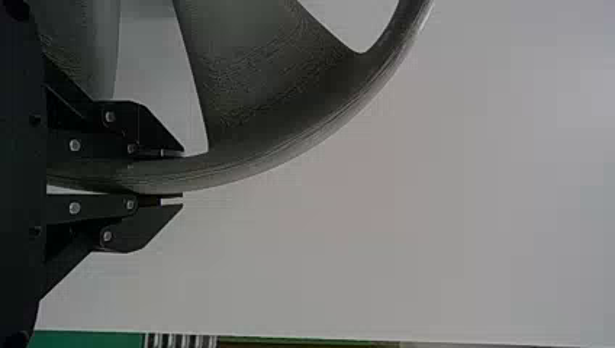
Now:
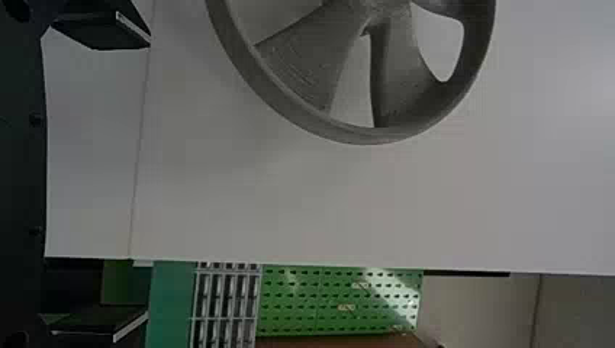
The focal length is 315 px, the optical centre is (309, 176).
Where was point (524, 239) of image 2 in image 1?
[480, 301]
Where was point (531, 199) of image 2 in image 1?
[495, 246]
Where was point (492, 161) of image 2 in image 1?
[436, 193]
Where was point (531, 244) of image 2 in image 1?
[491, 307]
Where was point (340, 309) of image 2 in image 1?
hidden
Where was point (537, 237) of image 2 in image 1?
[500, 297]
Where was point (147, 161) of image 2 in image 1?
out of view
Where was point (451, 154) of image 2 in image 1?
[372, 182]
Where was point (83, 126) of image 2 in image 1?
out of view
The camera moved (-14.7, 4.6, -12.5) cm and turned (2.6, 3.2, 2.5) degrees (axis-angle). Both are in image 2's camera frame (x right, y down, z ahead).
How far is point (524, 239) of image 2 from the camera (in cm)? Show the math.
Match in image 1: (480, 301)
Lens distortion: small
Without the rotation = (480, 301) rotated by (-2.6, -3.2, -2.5) degrees = (466, 307)
Disparity in y = 307 - 239 = 68 px
Pixels from centre = 307 - 176 = 131 px
Depth = (focal length * move down - pixels from centre * move ahead) / disparity = (315 * 4.6 - 131 * (-12.5)) / 68 = (1449 - (-1637.5)) / 68 = 3086.5 / 68 = 45.4 cm
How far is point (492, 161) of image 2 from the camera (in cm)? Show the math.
Match in image 1: (436, 193)
Lens distortion: small
Without the rotation = (436, 193) rotated by (-2.6, -3.2, -2.5) degrees = (417, 202)
Disparity in x = 417 - 492 = -75 px
Pixels from centre = 417 - 309 = 108 px
Depth = (focal length * move right - pixels from centre * move ahead) / disparity = (315 * (-14.7) - 108 * (-12.5)) / (-75) = (-4630.5 - (-1350)) / (-75) = -3280.5 / (-75) = 43.7 cm
